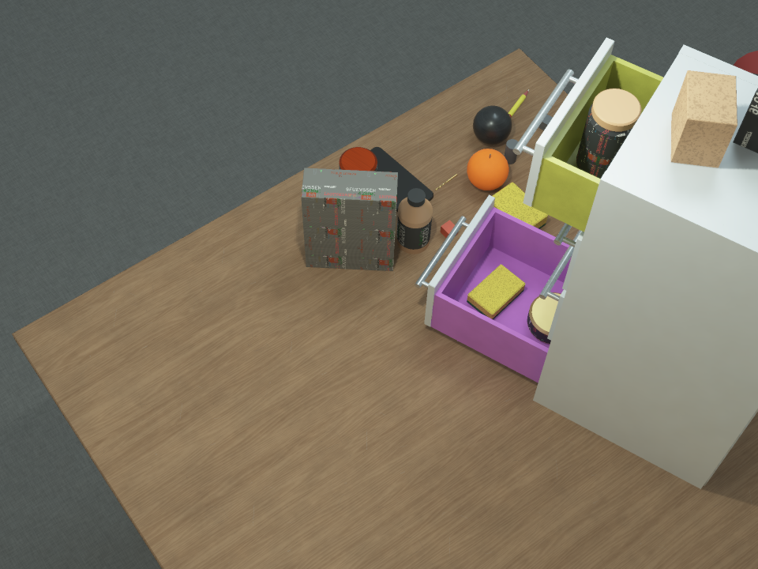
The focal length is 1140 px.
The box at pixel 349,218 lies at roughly 1.86 m from the camera.
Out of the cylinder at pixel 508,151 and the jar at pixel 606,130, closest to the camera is the jar.
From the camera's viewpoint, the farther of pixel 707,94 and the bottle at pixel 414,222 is the bottle at pixel 414,222.
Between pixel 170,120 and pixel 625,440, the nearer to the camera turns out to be pixel 625,440.
